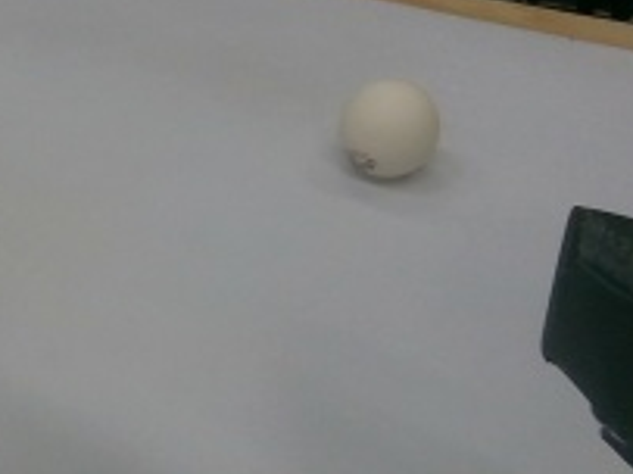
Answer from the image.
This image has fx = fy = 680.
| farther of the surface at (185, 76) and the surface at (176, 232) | surface at (185, 76) |
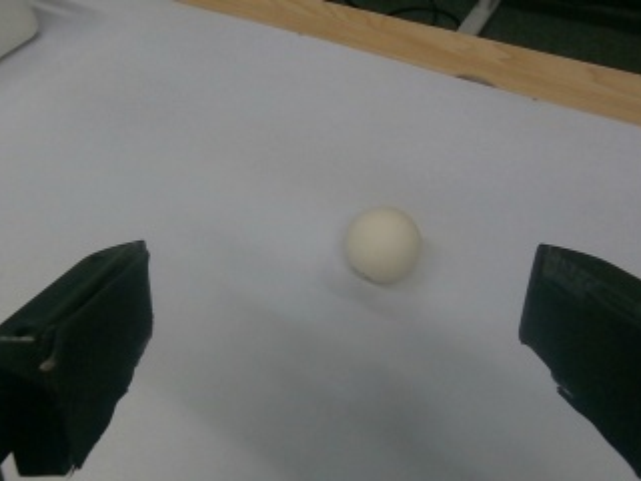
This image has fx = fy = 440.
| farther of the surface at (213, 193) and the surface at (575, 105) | surface at (575, 105) |
